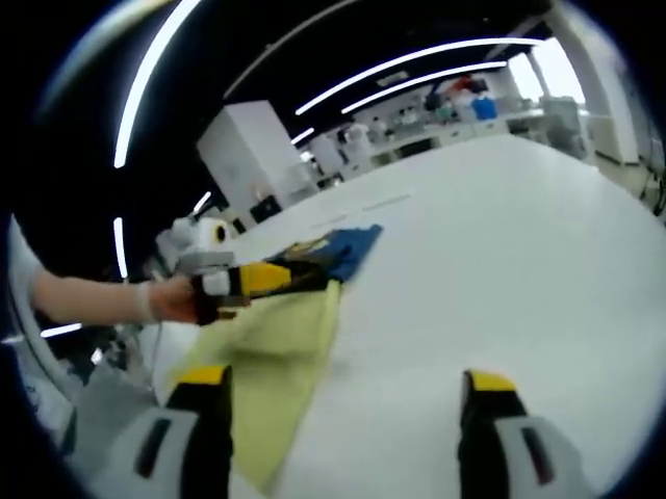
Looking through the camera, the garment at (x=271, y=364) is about 0.215 m away.
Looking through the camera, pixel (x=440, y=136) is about 1.771 m away.
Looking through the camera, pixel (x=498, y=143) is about 0.524 m away.
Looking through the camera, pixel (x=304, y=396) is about 0.162 m away.
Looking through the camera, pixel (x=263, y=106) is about 2.698 m away.
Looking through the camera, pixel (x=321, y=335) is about 0.217 m away.
